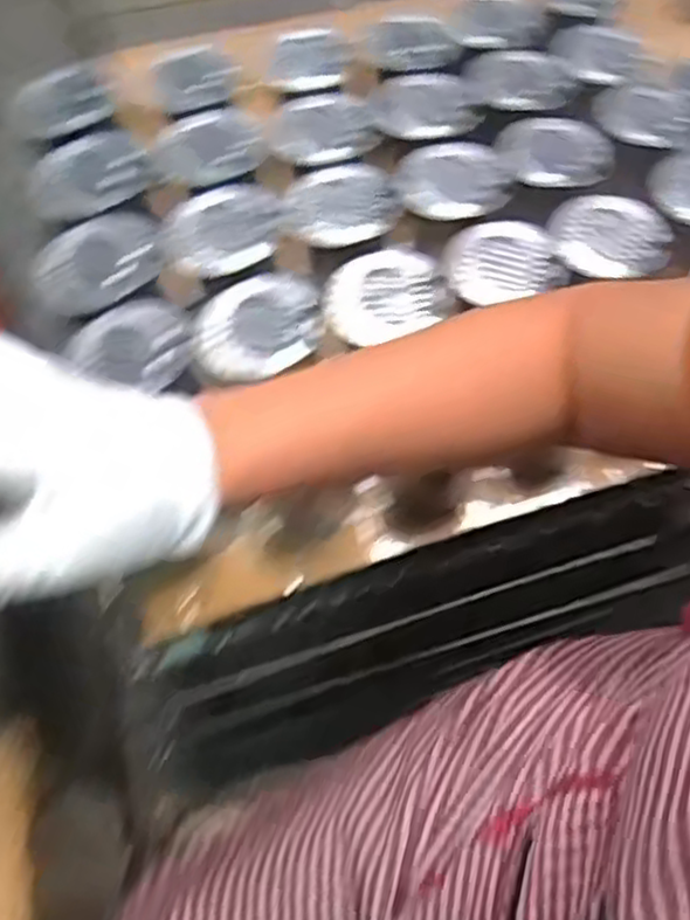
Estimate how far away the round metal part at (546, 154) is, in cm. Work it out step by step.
Endpoints: (494, 148), (614, 157)
Real size ≈ 11.0 cm
Size in the image = sqrt((614 - 494)^2 + (157 - 148)^2) = 120 px
Focal length ≈ 840 px
Depth = focal length * real size / size in the image = 840 * 11.0 / 120 = 77.0 cm
